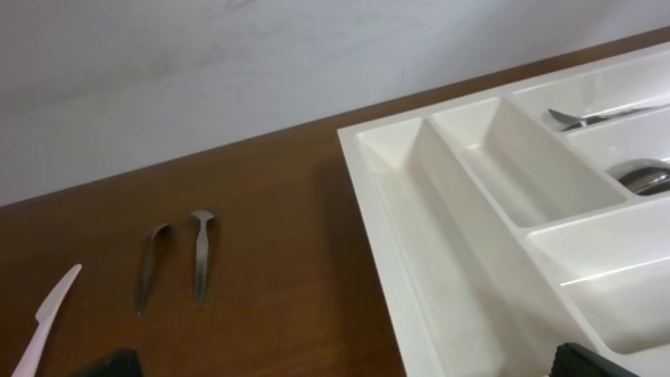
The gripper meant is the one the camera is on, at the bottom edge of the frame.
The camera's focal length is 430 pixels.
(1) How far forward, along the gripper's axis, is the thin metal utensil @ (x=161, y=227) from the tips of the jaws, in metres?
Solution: 0.337 metres
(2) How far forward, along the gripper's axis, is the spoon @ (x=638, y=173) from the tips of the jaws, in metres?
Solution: 0.263 metres
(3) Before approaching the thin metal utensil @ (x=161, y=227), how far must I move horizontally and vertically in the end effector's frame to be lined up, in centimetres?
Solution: left: 20.3 centimetres, down: 14.1 centimetres
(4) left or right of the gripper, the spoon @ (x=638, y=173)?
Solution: right
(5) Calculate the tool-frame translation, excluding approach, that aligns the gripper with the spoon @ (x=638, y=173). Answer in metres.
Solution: right: 0.239 metres, down: 0.051 metres
